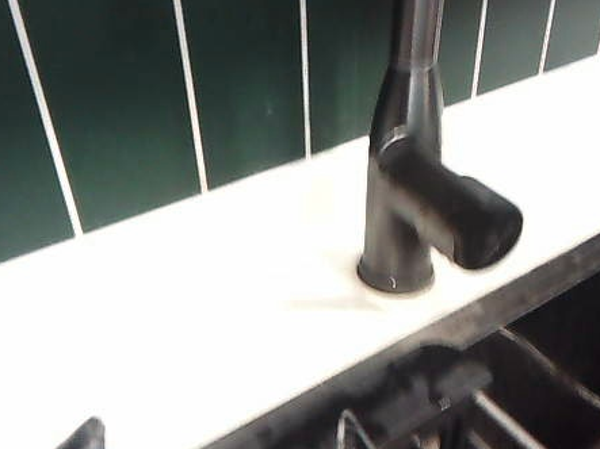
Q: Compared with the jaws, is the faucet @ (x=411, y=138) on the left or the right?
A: Right.
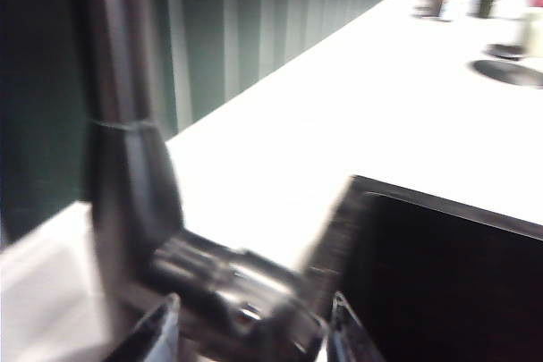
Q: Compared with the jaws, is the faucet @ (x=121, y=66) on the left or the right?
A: Left.
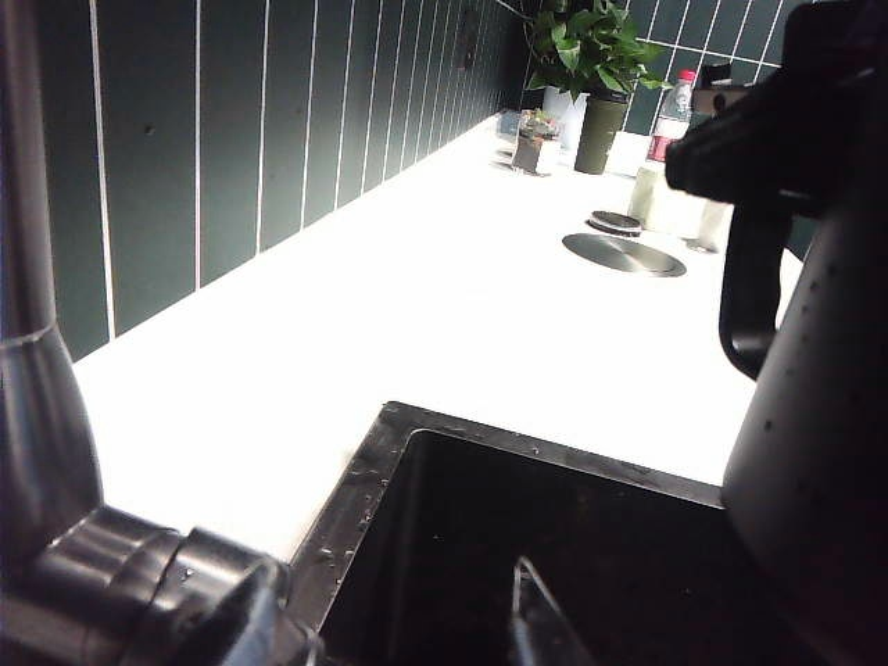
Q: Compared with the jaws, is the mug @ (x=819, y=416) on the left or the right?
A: Right.
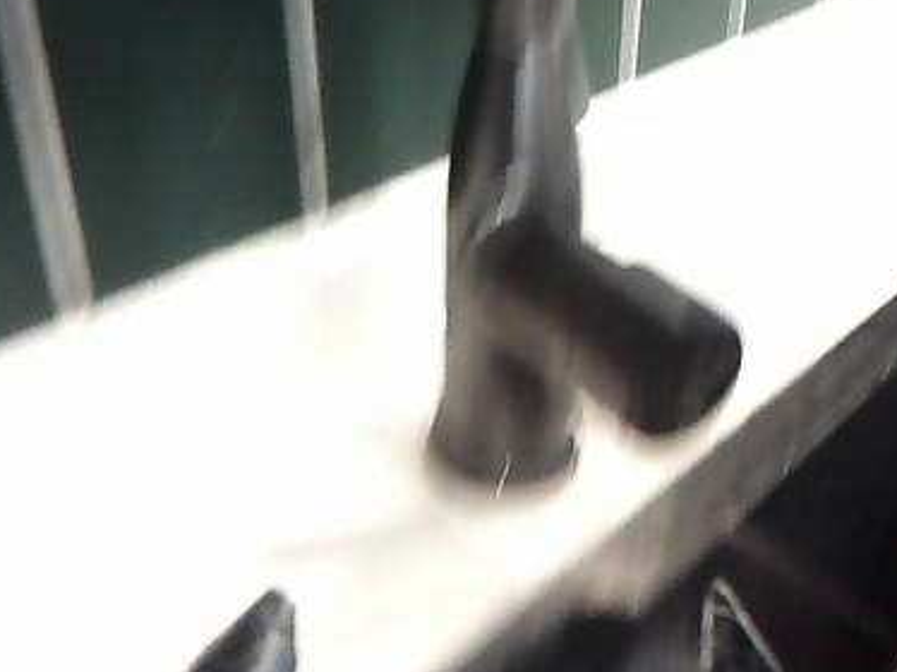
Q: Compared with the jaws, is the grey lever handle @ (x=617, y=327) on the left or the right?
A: Right.
